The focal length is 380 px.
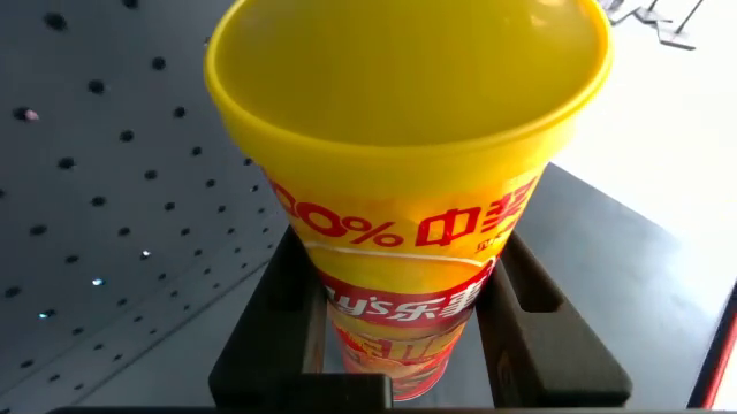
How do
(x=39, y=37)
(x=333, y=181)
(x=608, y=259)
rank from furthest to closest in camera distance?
(x=608, y=259)
(x=39, y=37)
(x=333, y=181)

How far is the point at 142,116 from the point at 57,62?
0.038 m

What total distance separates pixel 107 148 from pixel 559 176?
0.382 m

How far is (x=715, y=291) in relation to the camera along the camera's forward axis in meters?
0.311

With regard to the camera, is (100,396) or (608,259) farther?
(608,259)

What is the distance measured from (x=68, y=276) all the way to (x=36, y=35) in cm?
12.3

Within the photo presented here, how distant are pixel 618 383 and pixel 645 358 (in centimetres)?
27.8

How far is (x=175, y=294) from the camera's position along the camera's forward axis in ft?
0.879

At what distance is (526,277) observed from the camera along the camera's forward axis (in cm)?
8.7

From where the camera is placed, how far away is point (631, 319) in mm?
294

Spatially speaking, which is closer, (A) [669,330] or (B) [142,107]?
(B) [142,107]

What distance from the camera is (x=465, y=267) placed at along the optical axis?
7.1 cm

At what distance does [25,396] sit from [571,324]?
0.976 ft

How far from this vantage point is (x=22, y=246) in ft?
0.574

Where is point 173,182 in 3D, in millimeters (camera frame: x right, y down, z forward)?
(-108, -18, 213)

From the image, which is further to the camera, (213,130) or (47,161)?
(213,130)

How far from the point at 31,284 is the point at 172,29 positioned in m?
0.143

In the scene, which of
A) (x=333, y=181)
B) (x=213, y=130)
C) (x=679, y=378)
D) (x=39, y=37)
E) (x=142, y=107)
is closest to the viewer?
(x=333, y=181)

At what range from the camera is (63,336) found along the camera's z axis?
0.220m

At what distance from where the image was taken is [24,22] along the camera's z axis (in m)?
0.132

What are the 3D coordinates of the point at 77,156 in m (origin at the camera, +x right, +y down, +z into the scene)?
(-0.128, -0.026, 0.169)

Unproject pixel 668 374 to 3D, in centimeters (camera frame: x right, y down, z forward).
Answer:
(21.6, 11.4, 26.8)

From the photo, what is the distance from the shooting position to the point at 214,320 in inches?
11.28
